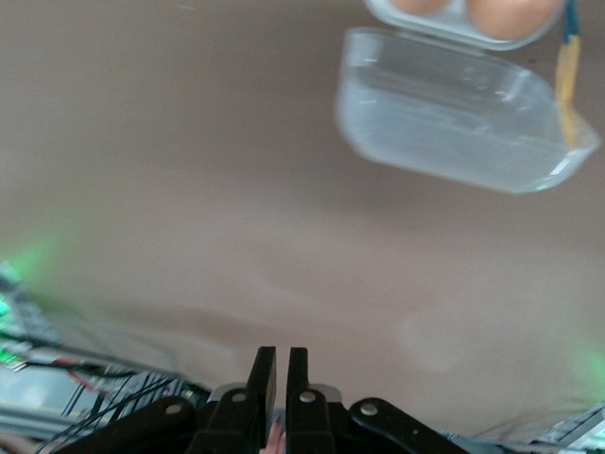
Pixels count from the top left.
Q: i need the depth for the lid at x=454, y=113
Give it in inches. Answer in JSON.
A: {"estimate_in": 9.4}
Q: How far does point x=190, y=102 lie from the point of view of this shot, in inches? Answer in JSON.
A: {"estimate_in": 11.0}
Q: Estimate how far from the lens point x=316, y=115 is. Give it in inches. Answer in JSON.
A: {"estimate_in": 10.9}
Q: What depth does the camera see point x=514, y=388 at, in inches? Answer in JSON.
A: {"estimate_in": 20.5}
